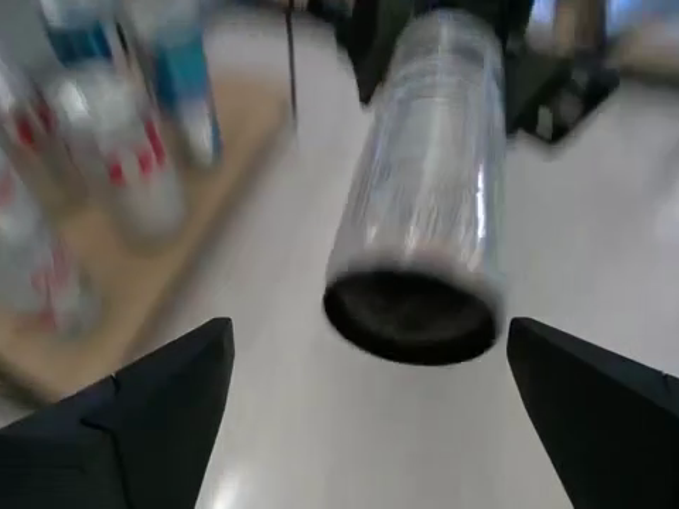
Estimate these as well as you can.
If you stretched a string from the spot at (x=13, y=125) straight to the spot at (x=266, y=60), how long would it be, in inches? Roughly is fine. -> 14in
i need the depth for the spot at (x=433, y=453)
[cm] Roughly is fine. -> 29cm
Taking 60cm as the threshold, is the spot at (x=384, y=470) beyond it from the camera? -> nope
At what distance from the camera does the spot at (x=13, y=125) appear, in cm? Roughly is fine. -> 32cm
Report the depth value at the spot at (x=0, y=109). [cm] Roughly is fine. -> 30cm
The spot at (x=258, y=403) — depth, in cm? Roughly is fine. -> 30cm
